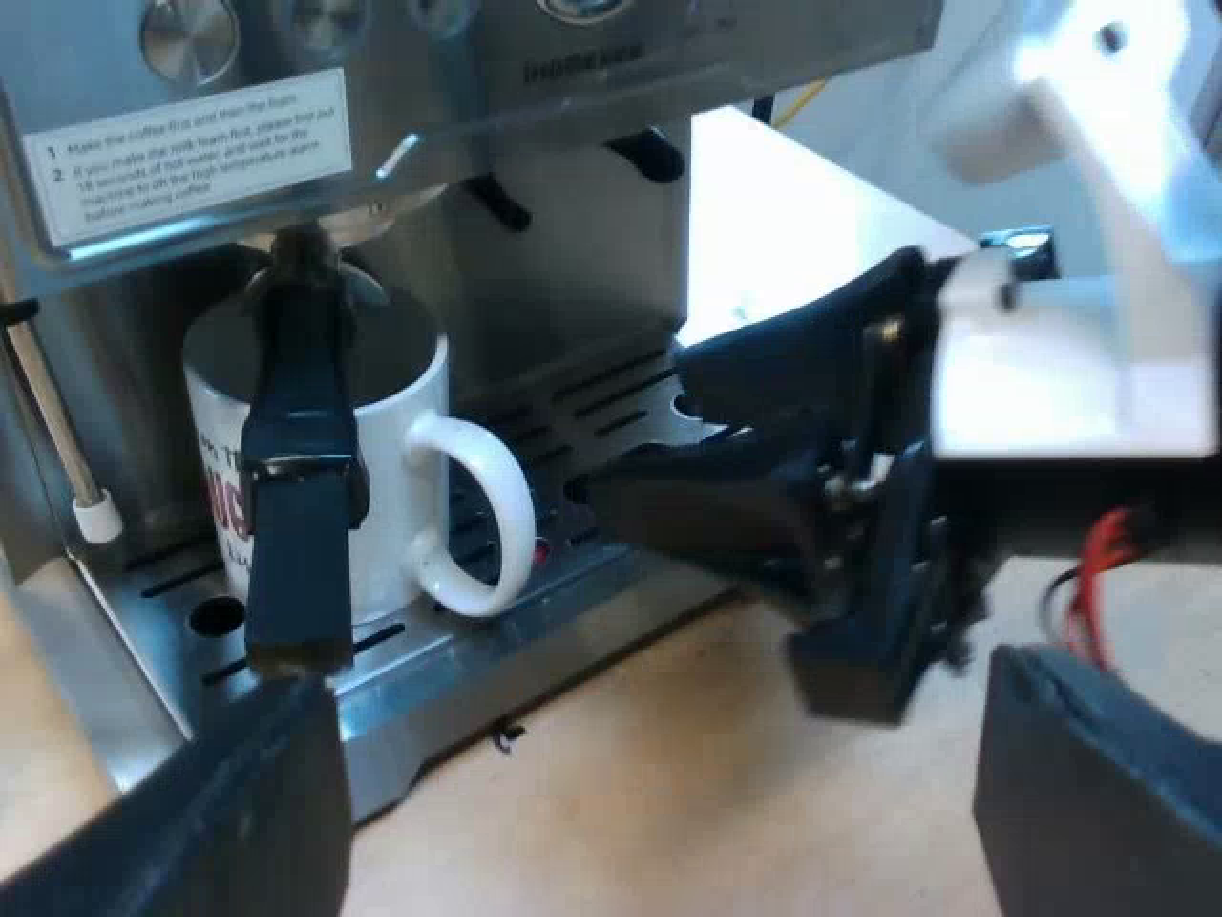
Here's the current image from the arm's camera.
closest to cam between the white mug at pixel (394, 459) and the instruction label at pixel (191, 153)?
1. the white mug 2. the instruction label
2. the instruction label
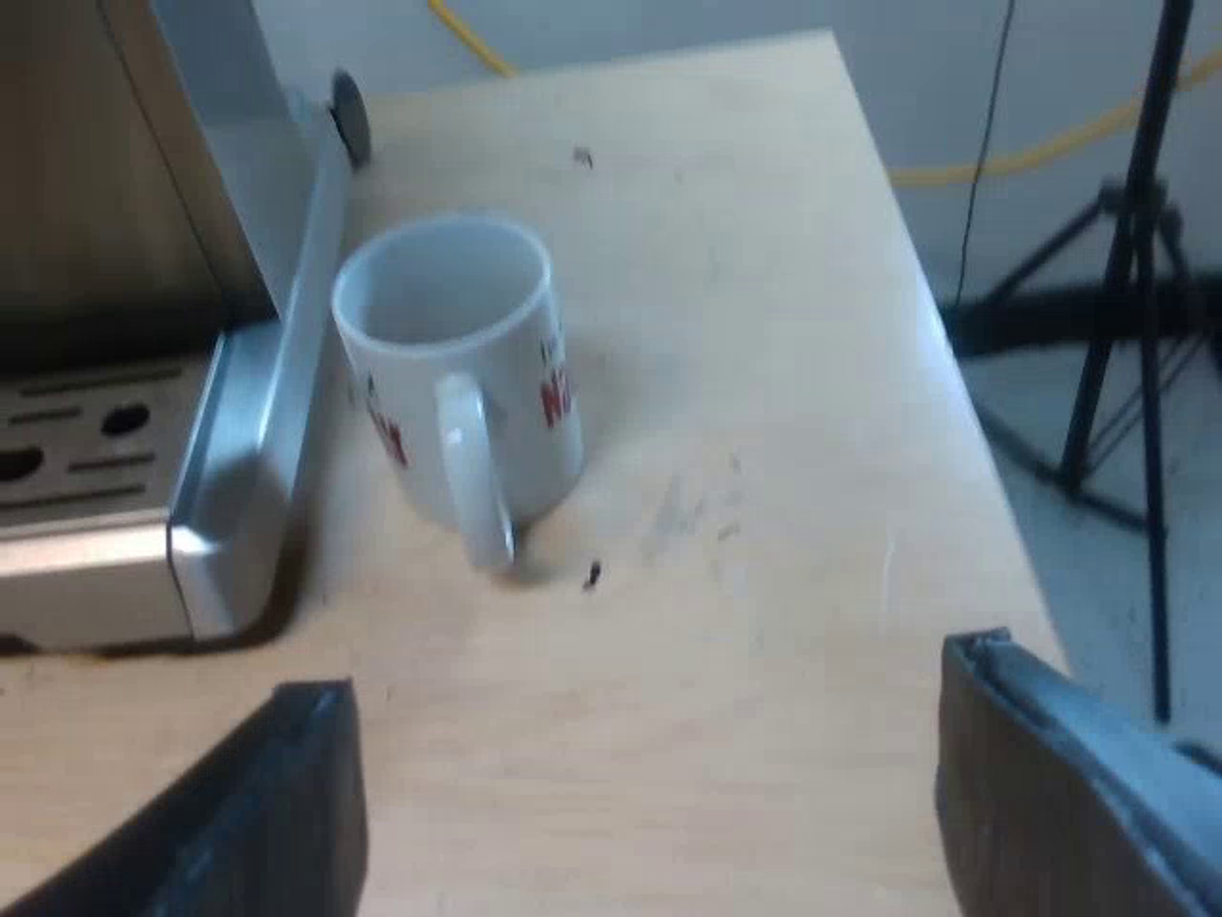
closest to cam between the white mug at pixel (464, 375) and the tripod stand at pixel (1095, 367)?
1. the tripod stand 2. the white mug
2. the white mug
